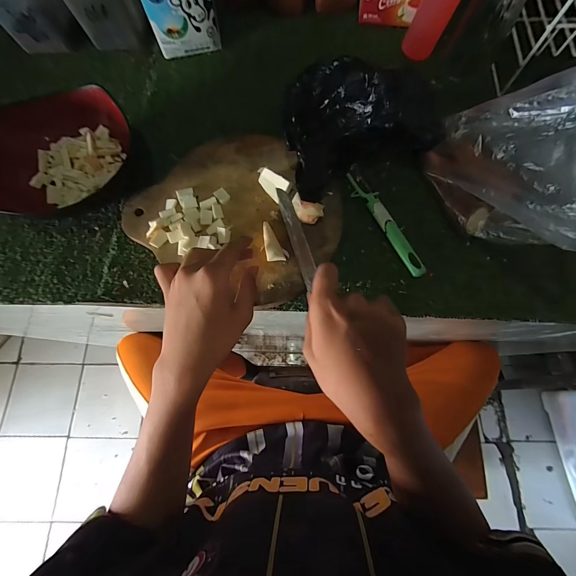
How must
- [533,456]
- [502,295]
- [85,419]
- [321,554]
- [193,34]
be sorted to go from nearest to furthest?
1. [321,554]
2. [502,295]
3. [193,34]
4. [533,456]
5. [85,419]

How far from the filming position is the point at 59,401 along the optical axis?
1290mm

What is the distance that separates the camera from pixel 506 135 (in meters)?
0.294

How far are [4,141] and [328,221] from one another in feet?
1.362

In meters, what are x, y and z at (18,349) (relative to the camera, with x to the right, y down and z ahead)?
(-1.273, 0.291, 1.377)

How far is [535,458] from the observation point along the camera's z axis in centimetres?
119.7

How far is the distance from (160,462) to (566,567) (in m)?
1.727

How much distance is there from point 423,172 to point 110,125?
42.2 cm

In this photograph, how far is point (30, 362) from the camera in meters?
1.419

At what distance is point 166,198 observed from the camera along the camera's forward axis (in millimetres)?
373

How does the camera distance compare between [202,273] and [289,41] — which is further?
[289,41]

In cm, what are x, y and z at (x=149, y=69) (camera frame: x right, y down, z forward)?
(-22.3, -35.2, 46.9)

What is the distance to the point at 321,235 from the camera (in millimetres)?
357

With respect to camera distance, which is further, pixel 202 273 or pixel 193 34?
pixel 193 34

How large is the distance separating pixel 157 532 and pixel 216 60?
2.043 feet

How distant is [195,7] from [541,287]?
60.0 cm

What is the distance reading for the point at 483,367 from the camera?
0.564 metres

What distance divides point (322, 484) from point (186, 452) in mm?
138

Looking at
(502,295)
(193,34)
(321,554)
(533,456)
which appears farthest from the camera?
(533,456)

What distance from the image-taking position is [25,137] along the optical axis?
1.257 feet

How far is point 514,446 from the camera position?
122.2 cm

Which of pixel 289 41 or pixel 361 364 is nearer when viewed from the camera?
pixel 361 364

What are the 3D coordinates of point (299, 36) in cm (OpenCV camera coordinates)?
(1.8, -41.3, 47.9)
